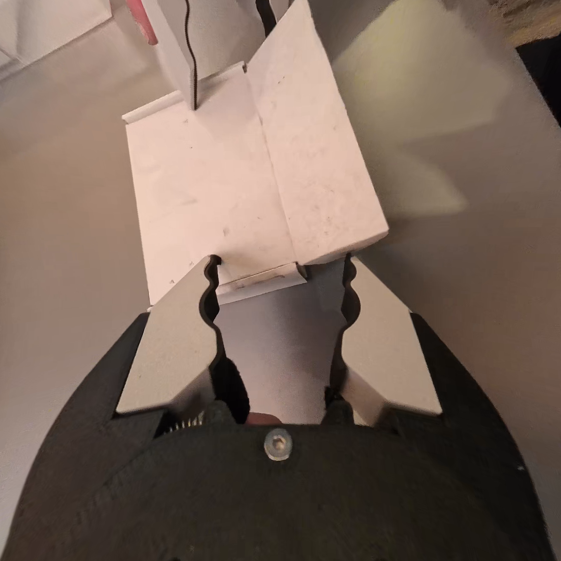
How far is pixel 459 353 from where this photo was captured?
0.522 feet

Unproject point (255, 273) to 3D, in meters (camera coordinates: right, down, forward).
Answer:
(-0.015, -0.004, 0.144)

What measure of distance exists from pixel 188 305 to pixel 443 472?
0.087 m

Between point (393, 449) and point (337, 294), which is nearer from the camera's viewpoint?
point (393, 449)

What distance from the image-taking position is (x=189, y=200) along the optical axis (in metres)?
0.161

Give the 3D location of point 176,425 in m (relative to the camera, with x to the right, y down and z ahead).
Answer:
(-0.028, 0.039, 0.064)

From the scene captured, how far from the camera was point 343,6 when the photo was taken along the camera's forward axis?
8.48 inches

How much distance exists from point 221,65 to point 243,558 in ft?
1.093

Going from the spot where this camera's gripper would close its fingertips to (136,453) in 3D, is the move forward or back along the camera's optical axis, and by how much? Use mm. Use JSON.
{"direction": "back", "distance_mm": 103}

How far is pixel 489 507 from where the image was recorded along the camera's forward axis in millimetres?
44

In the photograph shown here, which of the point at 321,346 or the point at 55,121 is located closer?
the point at 321,346

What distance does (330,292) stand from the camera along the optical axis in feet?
0.602

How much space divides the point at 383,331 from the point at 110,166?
0.309m

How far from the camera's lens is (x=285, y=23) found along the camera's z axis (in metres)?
0.147

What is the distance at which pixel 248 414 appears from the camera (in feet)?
0.603

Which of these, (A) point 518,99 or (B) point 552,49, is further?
(B) point 552,49

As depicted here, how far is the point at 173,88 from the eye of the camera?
24.7cm

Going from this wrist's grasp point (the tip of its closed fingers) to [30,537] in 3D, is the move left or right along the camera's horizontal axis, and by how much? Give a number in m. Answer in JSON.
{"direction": "left", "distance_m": 0.043}

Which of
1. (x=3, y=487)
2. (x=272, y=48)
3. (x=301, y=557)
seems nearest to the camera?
(x=301, y=557)

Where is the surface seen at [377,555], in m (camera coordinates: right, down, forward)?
(0.015, 0.043, 0.036)

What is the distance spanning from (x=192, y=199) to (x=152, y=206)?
31mm

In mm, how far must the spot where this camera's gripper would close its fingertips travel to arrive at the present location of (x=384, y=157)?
124

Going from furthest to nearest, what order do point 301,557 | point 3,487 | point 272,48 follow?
point 3,487, point 272,48, point 301,557

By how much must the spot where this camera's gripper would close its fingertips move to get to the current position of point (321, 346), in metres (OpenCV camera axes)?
(0.031, 0.065, 0.028)

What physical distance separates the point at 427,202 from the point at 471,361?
116 millimetres

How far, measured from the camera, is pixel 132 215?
0.775 feet

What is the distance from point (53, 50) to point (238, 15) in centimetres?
25.4
